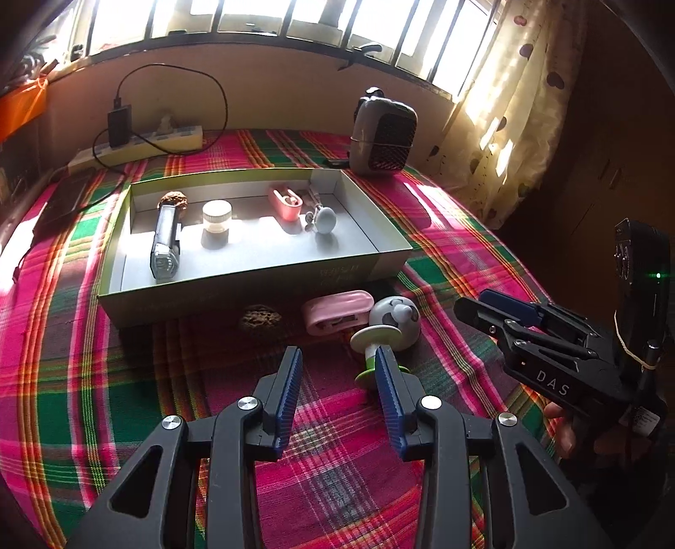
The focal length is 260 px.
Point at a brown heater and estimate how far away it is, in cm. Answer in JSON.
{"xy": [382, 131], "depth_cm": 33.2}
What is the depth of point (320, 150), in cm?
44.4
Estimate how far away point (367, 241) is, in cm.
26.5
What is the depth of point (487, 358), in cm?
20.0
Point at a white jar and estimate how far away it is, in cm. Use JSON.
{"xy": [217, 215], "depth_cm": 20.3}
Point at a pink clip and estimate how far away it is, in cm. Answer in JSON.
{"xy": [287, 202], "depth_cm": 25.8}
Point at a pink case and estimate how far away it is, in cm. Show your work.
Location: (337, 310)
Edge pixels: (304, 321), (374, 304)
Size in pixels = √((374 − 304)² + (321 − 304)²) = 72 px
Real size ≈ 4.7 cm
Distance from the camera = focal length × real size ÷ size in pixels = 260 × 4.7 ÷ 72 = 17.0 cm
